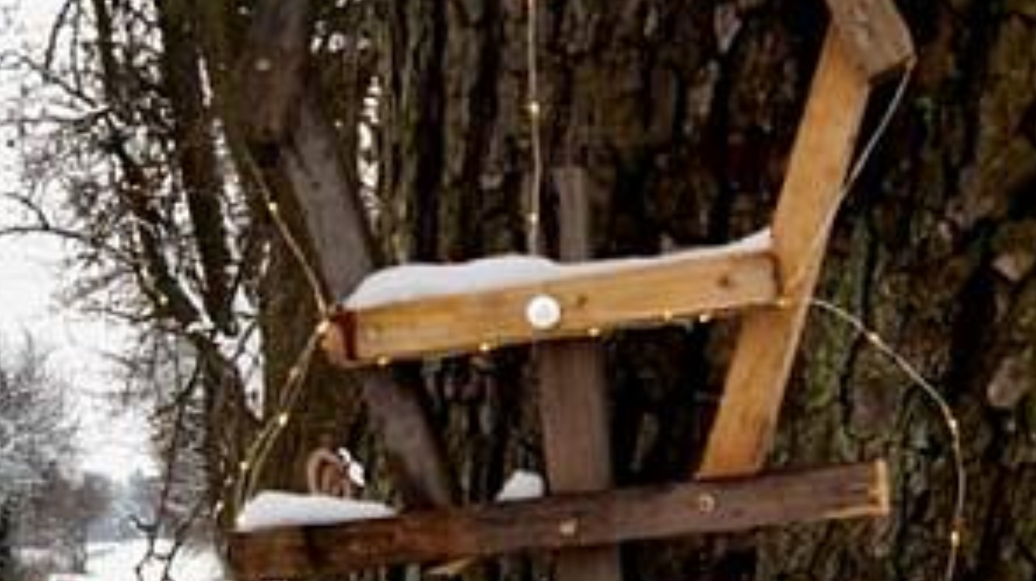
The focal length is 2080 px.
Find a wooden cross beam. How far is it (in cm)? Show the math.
Location: (561, 523)
Endpoints: (225, 558), (890, 495)
Apparent size = sqrt((890 - 225)^2 + (558 - 495)^2) = 668 px
True size ≈ 51.3 cm
Distance = focal length * true size / apparent size = 2080 * 51.3 / 668 = 159.7 cm
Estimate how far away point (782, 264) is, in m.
1.565
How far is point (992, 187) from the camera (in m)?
1.699
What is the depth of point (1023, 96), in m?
1.683
